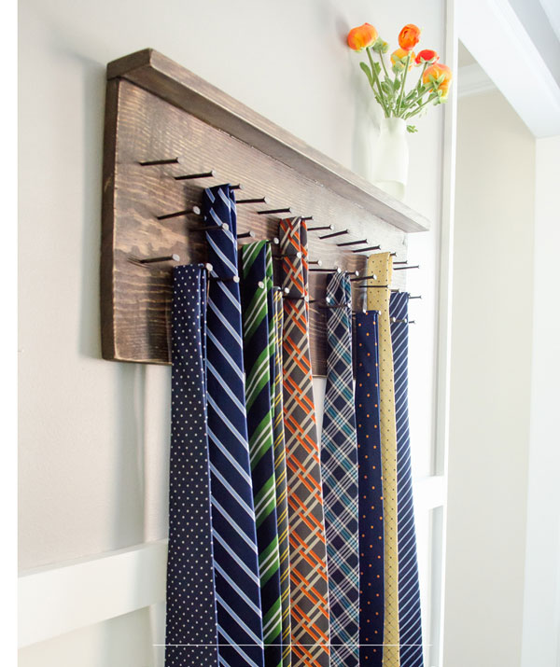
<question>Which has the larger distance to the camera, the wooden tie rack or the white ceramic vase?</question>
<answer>white ceramic vase</answer>
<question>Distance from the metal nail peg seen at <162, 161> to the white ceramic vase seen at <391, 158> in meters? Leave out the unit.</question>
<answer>0.6</answer>
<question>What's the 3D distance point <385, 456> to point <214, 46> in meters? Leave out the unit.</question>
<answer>0.7</answer>
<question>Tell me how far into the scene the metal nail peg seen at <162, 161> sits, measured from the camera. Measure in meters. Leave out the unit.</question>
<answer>1.1</answer>
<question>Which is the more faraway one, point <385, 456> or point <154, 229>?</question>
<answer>point <385, 456></answer>
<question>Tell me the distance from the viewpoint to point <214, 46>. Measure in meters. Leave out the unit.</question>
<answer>1.3</answer>
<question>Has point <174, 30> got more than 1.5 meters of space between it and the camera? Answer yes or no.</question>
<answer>no</answer>
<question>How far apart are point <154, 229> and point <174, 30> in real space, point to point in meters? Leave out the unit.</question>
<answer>0.3</answer>
